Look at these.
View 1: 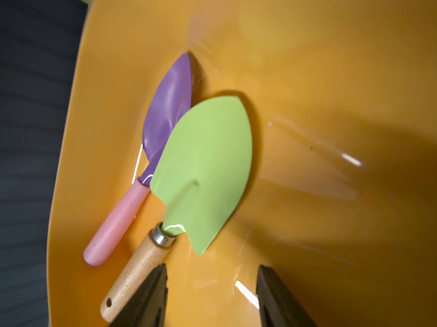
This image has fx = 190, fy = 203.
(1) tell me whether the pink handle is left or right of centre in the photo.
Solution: left
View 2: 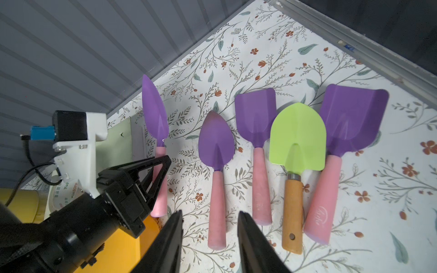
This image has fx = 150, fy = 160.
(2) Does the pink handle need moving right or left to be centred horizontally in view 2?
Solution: left
